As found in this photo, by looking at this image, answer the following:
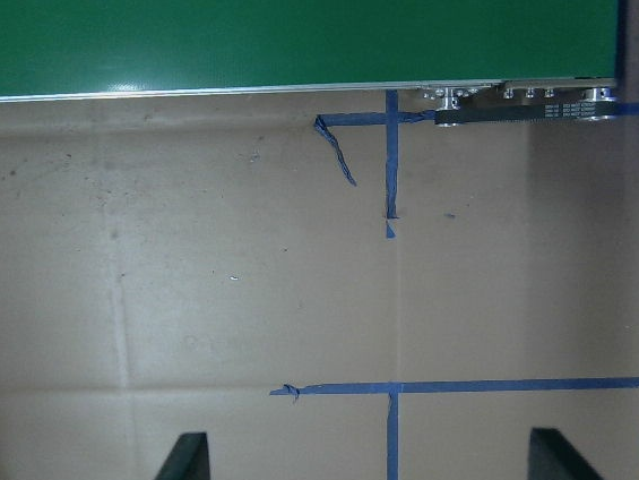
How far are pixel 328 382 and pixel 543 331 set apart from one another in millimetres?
198

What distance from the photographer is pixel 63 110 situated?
17.84 inches

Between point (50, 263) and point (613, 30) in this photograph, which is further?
point (50, 263)

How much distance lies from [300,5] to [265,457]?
1.279 ft

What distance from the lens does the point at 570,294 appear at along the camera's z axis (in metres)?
0.459

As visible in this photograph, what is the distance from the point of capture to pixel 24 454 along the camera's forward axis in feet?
1.645

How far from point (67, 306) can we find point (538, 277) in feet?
1.385

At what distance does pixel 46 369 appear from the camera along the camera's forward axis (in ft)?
1.601

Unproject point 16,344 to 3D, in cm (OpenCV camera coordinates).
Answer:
(-27.9, 9.7, 48.5)

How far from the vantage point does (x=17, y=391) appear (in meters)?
0.492

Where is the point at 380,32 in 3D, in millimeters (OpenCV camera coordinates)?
(42, -144, 367)

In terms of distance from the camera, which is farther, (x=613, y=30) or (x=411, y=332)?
(x=411, y=332)

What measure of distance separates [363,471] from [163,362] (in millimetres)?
213

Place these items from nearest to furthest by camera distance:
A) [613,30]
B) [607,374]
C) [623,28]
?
[613,30] → [623,28] → [607,374]

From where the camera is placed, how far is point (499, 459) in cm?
48.3

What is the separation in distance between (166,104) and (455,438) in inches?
15.49

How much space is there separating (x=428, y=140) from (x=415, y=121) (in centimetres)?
1.9

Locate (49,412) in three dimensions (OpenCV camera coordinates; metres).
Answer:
(-0.254, 0.163, 0.494)

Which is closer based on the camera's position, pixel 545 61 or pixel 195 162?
pixel 545 61

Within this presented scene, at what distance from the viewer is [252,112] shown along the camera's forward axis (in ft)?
1.468

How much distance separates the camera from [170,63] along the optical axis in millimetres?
375

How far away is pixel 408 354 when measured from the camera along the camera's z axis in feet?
1.550

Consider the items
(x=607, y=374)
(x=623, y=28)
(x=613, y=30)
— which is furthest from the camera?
(x=607, y=374)
